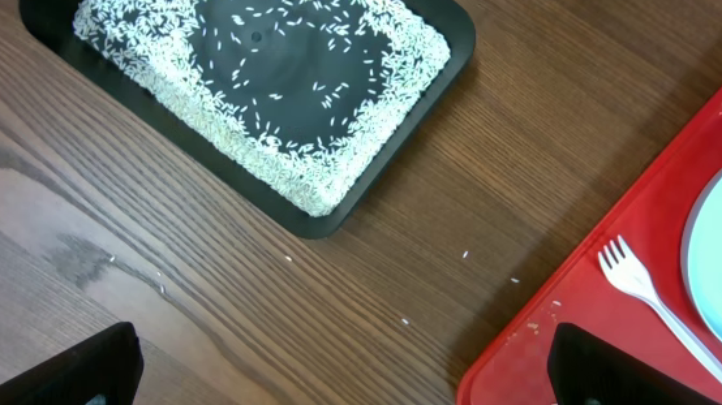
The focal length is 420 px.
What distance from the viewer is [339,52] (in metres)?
0.31

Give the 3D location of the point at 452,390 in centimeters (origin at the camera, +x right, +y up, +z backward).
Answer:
(7.5, -15.4, -35.1)

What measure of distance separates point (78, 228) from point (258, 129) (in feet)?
0.57

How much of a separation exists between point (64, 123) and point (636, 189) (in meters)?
0.45

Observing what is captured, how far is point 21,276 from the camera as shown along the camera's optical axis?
0.35 metres

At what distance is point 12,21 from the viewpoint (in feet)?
1.04

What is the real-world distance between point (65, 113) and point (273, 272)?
0.681 ft

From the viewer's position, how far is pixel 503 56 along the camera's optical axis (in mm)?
310

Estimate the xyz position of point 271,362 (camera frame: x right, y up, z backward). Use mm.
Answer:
(-75, -134, -352)

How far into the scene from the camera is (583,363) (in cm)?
8.4

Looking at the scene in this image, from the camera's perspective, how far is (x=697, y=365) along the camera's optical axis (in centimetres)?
33.9

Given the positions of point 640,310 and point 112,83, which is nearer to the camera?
point 112,83

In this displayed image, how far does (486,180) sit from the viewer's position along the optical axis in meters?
0.32

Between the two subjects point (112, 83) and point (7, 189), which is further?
point (7, 189)

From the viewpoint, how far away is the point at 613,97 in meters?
0.31

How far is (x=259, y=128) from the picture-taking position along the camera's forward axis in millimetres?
318

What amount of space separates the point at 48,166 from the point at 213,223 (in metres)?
0.14

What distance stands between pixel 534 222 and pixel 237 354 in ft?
0.86

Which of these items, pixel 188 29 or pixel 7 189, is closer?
pixel 188 29

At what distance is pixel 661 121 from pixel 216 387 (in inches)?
16.07

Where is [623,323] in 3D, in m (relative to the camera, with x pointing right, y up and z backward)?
(0.205, -0.095, -0.335)
